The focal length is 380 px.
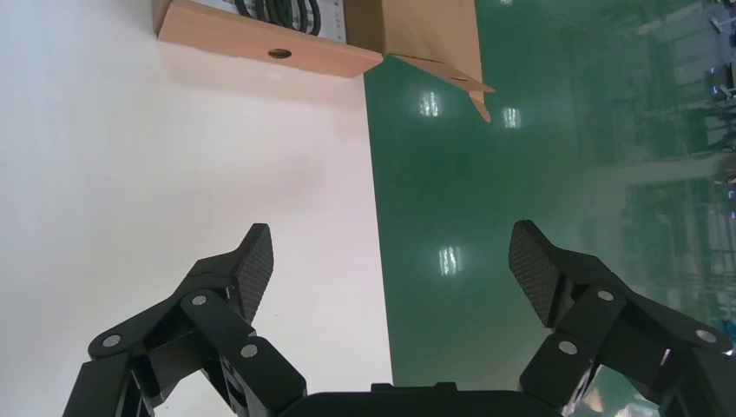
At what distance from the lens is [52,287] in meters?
0.223

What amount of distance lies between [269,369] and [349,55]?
0.912 feet

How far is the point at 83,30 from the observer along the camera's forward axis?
245 millimetres

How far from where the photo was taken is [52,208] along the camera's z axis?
0.227 meters

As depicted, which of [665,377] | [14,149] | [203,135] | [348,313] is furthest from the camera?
[348,313]

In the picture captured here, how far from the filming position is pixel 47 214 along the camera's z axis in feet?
0.738

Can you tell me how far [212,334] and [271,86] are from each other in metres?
0.280

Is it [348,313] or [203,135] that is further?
[348,313]

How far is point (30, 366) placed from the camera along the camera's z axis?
21.4 cm

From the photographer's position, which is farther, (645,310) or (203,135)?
(203,135)

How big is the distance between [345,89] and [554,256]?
0.984 ft

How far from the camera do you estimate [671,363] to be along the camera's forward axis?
88 millimetres

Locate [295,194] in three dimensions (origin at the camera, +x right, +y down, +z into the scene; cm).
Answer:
(-6.5, -1.6, 32.9)

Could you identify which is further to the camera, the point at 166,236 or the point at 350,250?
the point at 350,250

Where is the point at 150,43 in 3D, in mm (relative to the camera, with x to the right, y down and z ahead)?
(-158, -121, 269)

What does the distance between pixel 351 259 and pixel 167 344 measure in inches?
10.71

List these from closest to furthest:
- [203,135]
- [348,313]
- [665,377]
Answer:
[665,377] < [203,135] < [348,313]

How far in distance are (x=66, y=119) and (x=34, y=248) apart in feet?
0.265

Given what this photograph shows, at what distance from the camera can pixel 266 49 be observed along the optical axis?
0.284 metres

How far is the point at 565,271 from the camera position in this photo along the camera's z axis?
11.2 cm

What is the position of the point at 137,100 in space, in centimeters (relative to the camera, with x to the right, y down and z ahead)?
(-16.2, -7.8, 26.1)

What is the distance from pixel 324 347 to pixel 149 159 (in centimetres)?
20.8

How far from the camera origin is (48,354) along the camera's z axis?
21.9cm
